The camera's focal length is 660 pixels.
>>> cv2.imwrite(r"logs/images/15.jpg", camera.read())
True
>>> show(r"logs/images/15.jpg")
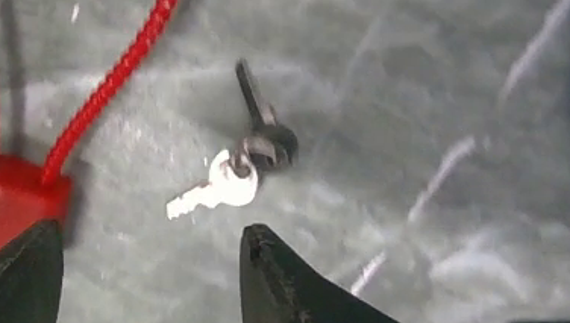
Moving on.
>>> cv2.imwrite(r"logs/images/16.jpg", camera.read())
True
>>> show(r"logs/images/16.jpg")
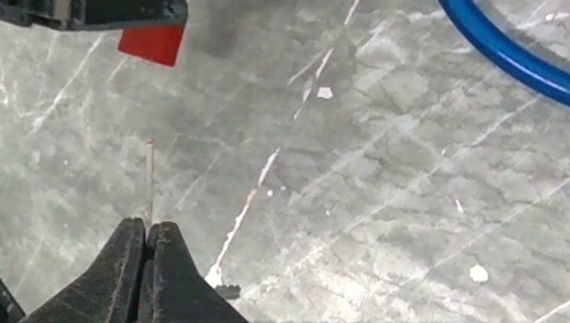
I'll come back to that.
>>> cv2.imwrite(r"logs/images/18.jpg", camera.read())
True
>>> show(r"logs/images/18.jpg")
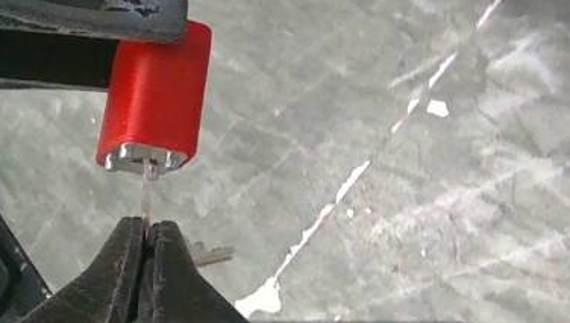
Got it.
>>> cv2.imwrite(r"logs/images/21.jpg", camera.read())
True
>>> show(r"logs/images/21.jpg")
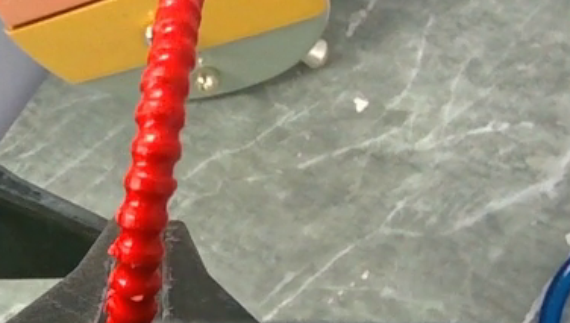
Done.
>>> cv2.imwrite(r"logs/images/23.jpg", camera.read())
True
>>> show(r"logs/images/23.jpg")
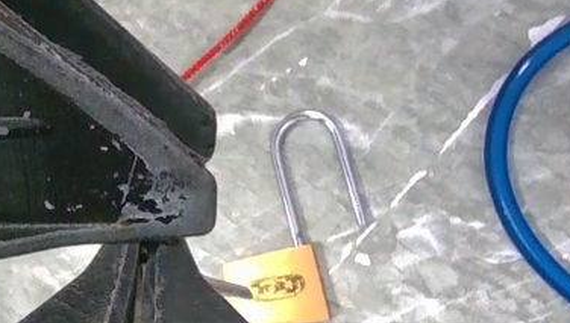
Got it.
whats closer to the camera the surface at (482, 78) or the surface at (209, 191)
The surface at (209, 191) is nearer.
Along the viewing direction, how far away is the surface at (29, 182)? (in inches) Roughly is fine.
Depth: 4 in.
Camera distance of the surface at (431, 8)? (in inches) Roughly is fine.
Close to 16 in.
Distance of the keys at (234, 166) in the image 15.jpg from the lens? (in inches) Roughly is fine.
Depth: 8 in.
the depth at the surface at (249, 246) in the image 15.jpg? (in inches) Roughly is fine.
Around 5 in.
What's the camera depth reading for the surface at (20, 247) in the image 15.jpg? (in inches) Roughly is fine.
5 in or so.
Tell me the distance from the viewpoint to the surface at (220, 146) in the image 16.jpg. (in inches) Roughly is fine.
About 15 in.
